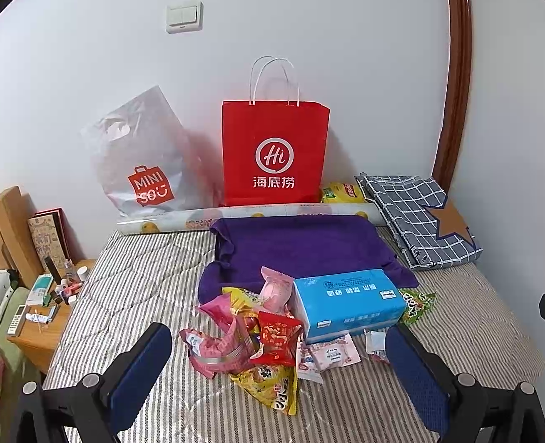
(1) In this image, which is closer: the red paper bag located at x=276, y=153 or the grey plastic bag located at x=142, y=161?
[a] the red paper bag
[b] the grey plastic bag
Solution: [b]
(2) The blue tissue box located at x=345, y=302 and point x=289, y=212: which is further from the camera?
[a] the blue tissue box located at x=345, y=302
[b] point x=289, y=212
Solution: [b]
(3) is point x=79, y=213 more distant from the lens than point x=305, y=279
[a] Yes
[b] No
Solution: [a]
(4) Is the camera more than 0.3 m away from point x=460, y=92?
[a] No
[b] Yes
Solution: [b]
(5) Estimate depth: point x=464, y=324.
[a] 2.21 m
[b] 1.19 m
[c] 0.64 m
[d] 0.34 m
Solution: [d]
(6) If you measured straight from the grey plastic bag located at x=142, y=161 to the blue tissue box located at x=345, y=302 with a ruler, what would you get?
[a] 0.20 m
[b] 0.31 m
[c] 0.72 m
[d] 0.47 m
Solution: [d]
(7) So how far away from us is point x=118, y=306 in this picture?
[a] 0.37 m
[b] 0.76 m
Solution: [a]
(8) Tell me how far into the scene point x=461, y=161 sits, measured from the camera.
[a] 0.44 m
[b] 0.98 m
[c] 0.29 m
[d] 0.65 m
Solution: [d]
